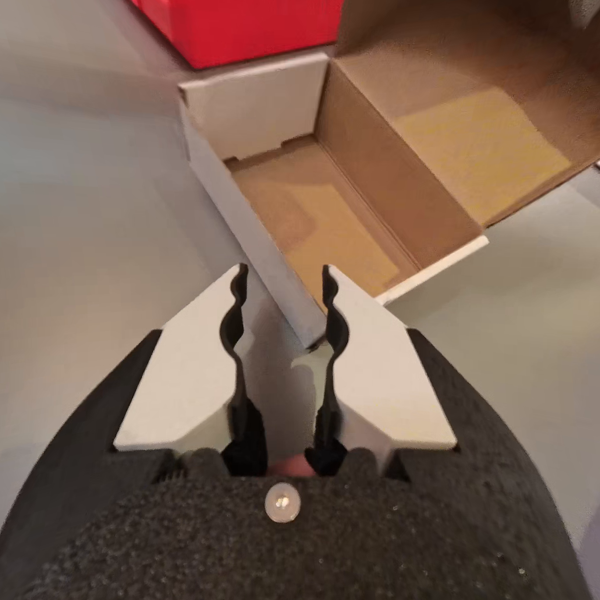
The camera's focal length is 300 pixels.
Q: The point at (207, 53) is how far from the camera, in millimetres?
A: Its depth is about 267 mm.
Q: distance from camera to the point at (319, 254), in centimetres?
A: Roughly 20.0 cm from the viewpoint.
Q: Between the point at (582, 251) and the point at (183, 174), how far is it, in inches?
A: 12.9 in
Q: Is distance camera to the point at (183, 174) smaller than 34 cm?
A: yes
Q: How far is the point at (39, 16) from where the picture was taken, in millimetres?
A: Its depth is about 269 mm.
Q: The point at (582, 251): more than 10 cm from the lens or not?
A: yes
